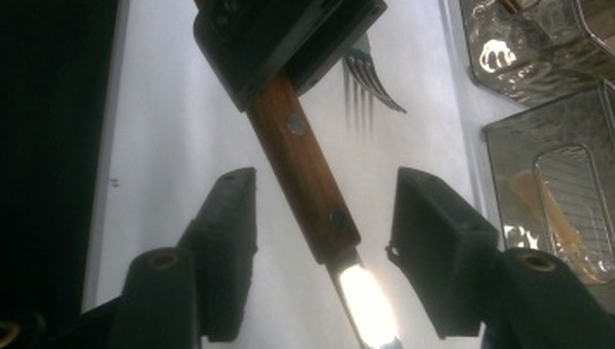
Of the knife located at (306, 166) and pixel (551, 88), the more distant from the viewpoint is pixel (551, 88).
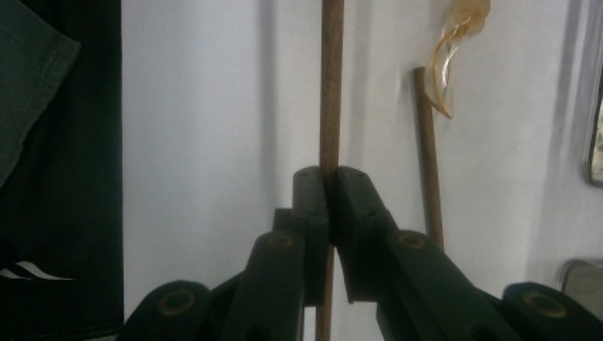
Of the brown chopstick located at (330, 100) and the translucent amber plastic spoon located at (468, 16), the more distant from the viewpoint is the translucent amber plastic spoon.
